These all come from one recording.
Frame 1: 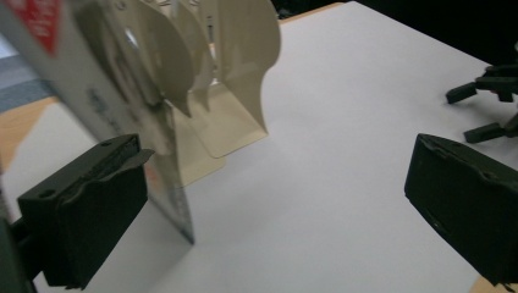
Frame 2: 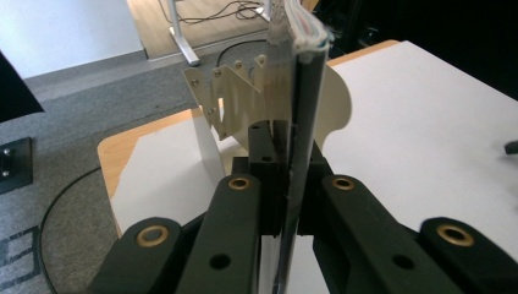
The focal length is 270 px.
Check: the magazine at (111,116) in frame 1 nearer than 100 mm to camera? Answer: no
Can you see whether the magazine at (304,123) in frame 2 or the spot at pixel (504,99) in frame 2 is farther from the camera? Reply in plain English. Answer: The spot at pixel (504,99) in frame 2 is farther.
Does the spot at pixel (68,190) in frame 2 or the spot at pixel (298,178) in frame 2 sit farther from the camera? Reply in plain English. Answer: The spot at pixel (68,190) in frame 2 is more distant.
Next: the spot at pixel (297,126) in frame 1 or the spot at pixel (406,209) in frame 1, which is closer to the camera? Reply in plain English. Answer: Looks like the spot at pixel (406,209) in frame 1.
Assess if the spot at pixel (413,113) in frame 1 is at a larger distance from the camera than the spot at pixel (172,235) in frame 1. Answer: yes
